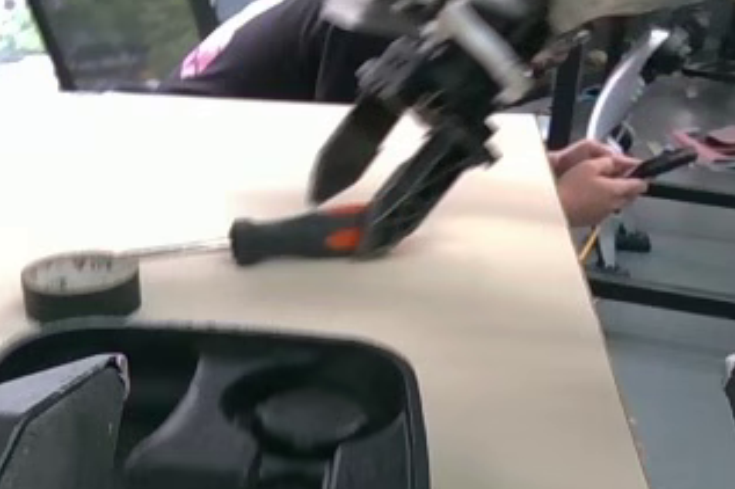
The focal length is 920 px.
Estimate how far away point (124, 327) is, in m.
0.306
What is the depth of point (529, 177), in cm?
58.3
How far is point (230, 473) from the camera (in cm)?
25.1
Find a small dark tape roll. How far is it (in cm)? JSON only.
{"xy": [68, 286], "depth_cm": 37.2}
